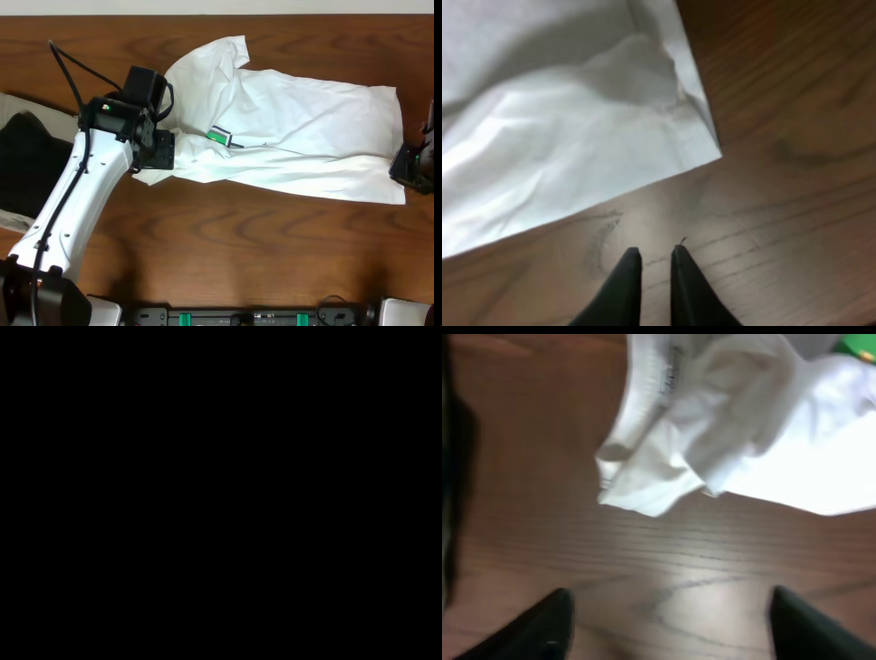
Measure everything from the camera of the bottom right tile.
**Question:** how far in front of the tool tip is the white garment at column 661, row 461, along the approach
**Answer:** 11.8 cm

